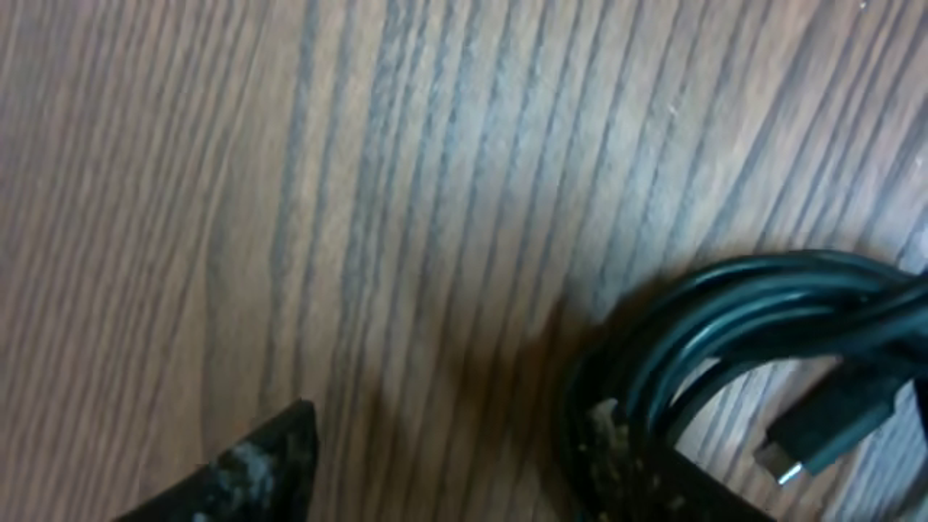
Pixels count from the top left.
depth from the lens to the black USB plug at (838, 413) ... 11.0cm.
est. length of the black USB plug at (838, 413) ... 3.5cm.
